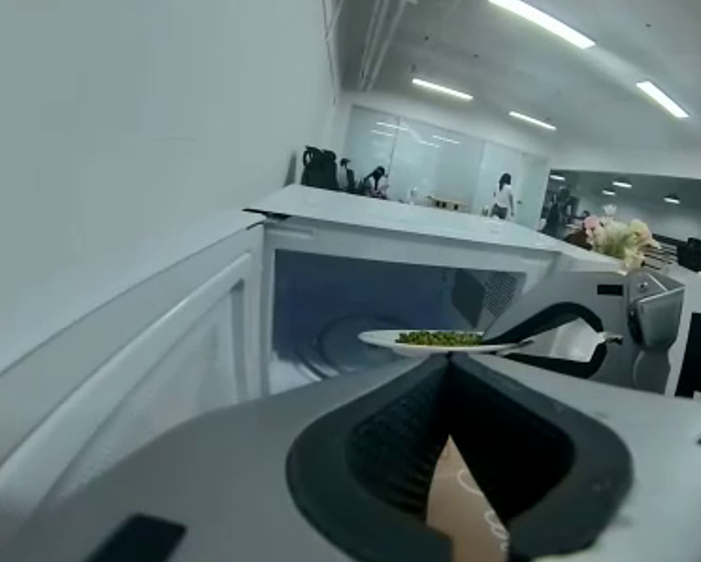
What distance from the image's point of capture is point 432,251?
27.1 cm

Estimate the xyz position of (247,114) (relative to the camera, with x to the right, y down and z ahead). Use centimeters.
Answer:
(-42.6, -60.5, 99.1)

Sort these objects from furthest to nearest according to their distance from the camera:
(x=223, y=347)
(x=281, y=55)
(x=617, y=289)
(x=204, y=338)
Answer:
(x=281, y=55)
(x=223, y=347)
(x=204, y=338)
(x=617, y=289)

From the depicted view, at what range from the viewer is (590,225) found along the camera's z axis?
1.517ft

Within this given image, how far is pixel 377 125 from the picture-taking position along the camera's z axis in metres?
4.63

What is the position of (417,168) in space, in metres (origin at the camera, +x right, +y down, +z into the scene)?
(1.134, -1.998, 4.715)

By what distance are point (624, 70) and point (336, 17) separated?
12.849 ft

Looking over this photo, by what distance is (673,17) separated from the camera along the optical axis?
80.3 cm

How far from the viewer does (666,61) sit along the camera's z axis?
53.43 inches

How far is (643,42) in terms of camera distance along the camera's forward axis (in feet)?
4.43

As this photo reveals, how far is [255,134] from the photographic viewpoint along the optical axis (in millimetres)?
1152

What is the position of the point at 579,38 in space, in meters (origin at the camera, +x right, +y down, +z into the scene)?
(1.984, -2.209, 1.416)

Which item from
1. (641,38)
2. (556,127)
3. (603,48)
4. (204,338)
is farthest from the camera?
(556,127)

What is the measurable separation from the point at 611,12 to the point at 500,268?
151.76 inches

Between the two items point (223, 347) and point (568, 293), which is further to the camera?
point (223, 347)

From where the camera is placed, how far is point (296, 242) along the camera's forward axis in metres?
0.26

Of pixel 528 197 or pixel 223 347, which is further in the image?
pixel 528 197

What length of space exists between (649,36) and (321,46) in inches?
146.01

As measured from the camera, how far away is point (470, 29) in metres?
2.66

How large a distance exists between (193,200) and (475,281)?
2.510ft

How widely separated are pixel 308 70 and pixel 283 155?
2.173 feet

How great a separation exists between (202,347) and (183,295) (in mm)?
62

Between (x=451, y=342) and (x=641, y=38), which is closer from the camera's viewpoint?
(x=451, y=342)
